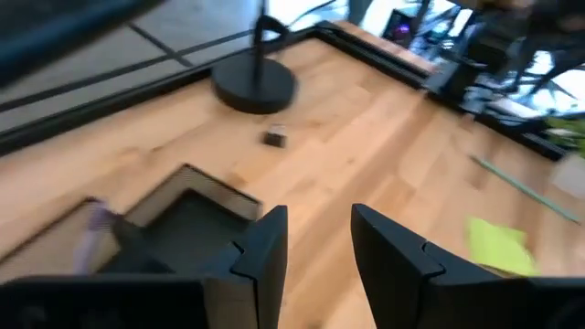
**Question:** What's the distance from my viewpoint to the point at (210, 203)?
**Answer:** 13.9 inches

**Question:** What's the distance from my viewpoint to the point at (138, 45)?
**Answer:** 83.6 inches

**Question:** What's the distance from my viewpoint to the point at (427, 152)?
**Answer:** 20.3 inches

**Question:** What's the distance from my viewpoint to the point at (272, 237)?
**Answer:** 3.0 inches

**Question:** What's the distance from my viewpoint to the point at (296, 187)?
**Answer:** 15.8 inches

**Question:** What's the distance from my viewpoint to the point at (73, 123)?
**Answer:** 15.4 inches

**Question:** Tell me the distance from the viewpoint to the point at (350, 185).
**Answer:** 16.7 inches

